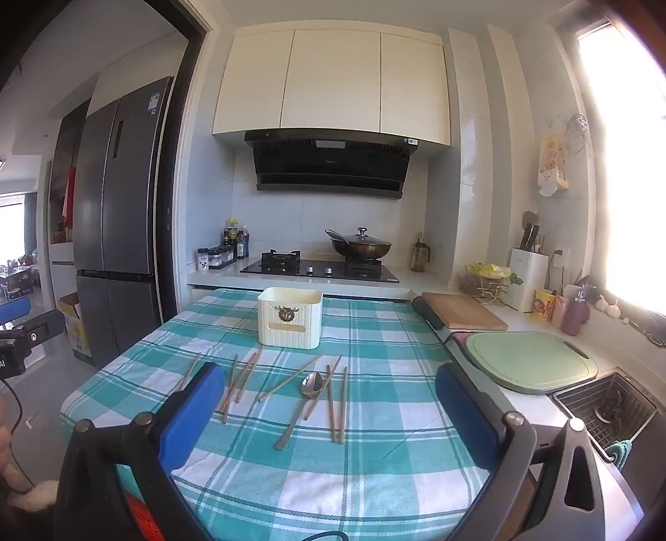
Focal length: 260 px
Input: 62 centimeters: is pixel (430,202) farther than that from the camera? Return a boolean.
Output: True
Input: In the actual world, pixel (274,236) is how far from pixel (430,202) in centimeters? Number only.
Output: 101.9
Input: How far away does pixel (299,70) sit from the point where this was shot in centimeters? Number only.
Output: 99.0
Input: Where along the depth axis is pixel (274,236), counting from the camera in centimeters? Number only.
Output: 161.0
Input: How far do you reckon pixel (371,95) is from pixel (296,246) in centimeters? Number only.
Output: 102.7
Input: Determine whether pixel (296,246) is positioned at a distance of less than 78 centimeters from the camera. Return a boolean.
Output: False
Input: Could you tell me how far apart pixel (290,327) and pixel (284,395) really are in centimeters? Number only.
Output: 20.3
